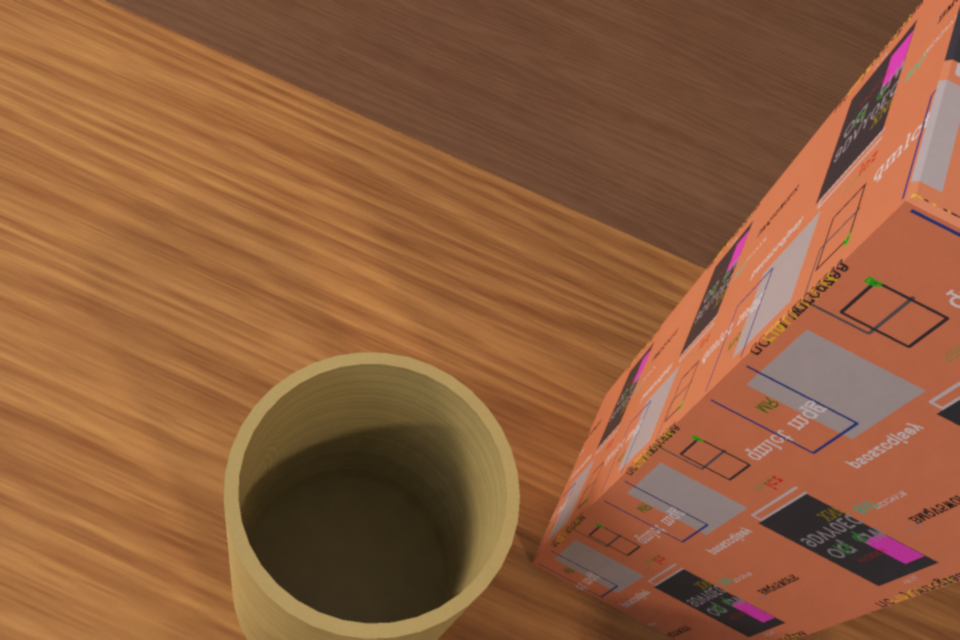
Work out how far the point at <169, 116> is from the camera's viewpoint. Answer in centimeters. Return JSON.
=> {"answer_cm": 35.3}
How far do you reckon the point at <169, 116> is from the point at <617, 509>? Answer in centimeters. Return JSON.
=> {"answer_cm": 22.2}
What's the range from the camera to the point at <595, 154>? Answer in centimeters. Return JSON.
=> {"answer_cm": 131.5}
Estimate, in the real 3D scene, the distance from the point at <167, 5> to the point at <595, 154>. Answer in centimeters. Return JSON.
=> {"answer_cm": 61.0}
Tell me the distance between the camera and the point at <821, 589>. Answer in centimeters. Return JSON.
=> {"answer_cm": 22.9}
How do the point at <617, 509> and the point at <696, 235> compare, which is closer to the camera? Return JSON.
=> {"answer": "point at <617, 509>"}
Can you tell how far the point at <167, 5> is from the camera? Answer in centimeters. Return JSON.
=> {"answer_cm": 128.3}
